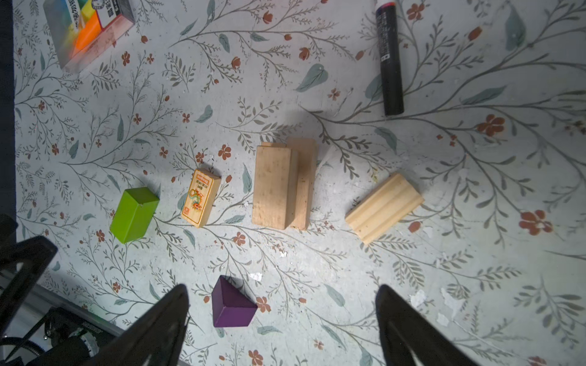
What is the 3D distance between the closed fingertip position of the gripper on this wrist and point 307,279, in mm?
134

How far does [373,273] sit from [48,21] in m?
0.538

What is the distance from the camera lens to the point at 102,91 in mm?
300

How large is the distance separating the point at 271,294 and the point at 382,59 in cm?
24.3

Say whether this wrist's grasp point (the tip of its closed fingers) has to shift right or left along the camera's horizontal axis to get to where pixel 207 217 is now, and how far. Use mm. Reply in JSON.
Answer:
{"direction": "left", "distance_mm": 90}

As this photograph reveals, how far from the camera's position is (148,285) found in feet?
0.958

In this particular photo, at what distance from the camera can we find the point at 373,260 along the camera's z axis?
0.637 ft

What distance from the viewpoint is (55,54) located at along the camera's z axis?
0.330m

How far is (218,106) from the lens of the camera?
0.783 ft

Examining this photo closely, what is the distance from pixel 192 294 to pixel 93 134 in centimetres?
26.9

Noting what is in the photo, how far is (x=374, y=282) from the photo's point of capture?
19.5cm

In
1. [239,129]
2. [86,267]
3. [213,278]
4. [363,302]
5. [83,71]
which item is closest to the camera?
[363,302]

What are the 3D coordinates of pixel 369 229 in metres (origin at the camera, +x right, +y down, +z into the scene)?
(0.076, 0.042, 0.180)

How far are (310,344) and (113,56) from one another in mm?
429

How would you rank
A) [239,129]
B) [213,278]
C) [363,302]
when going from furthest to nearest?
1. [213,278]
2. [239,129]
3. [363,302]

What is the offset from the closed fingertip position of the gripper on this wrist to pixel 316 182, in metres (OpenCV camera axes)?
(0.035, -0.046, 0.113)

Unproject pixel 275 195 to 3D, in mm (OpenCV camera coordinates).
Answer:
(-6, 13, 160)

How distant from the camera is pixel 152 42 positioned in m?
0.265

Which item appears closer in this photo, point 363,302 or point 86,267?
point 363,302

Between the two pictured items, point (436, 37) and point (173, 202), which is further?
point (173, 202)

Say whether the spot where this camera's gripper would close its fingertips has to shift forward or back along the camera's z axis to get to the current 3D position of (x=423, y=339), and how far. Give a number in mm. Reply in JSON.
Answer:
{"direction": "back", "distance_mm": 29}

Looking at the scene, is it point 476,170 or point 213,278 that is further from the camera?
point 213,278

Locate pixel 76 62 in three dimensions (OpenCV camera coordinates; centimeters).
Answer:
(-29.9, -15.8, 29.6)

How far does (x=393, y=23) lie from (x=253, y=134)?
6.08 inches

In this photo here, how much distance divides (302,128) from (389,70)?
87mm

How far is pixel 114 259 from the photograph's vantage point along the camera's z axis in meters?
0.313

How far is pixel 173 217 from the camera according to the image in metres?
0.271
